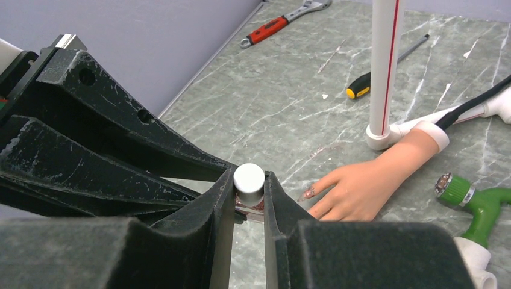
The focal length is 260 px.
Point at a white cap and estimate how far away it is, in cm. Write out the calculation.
Pixel: (249, 174)
Opposite edges: (249, 163), (249, 206)
Size in pixels = 206 - 163 = 43 px
Actual size ~ 2.3 cm
Distance from the camera = focal length * actual size / size in pixels = 260 * 2.3 / 43 = 13.9 cm
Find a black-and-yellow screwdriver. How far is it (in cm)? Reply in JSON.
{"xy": [359, 87], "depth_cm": 46.8}
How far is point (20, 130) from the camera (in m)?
0.095
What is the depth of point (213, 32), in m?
0.722
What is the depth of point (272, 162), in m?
0.481
